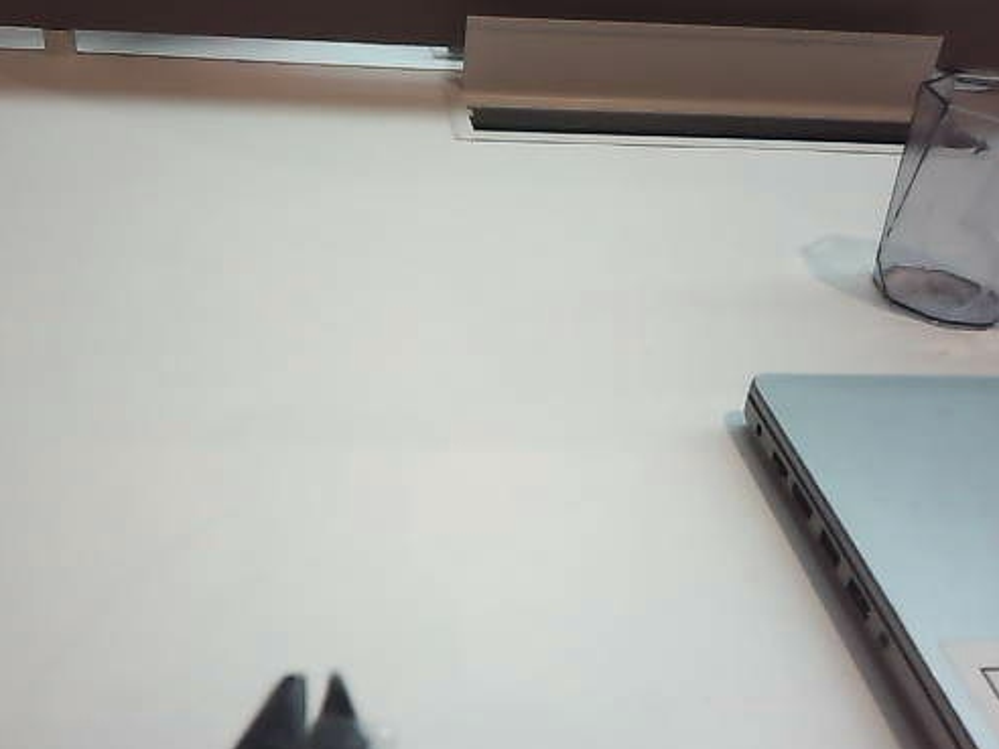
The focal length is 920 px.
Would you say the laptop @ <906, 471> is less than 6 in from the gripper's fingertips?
Nope
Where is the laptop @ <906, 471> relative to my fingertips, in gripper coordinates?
Right by 7.1 in, down by 4.6 in, forward by 7.7 in
